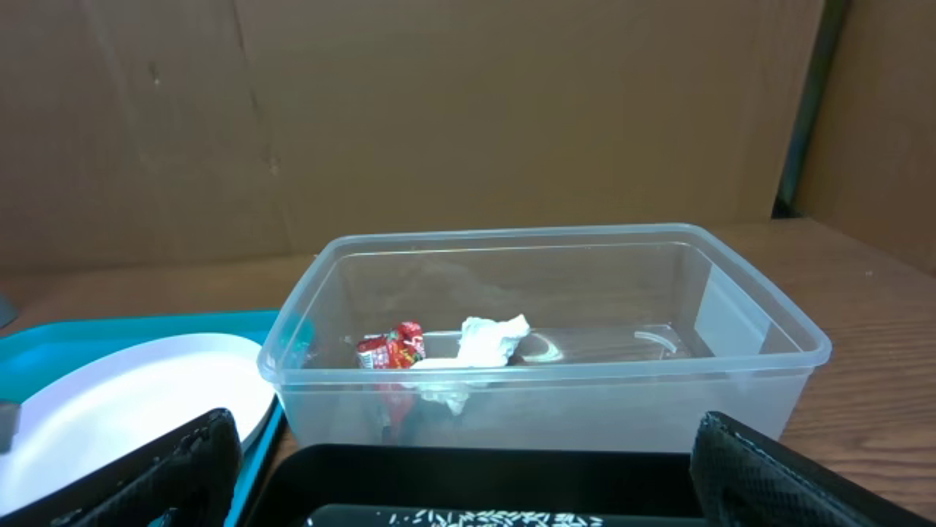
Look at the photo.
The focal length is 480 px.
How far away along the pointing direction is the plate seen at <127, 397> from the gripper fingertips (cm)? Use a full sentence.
The along-axis distance from the fingertips to the plate seen at <127, 397> works out to 22.2 cm.
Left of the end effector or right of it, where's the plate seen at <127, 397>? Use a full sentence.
Measured against the claw, the plate seen at <127, 397> lies left.
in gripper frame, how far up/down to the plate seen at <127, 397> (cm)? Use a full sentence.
In the tool frame, the vertical correction needed to align with the plate seen at <127, 397> is 18.2 cm down.
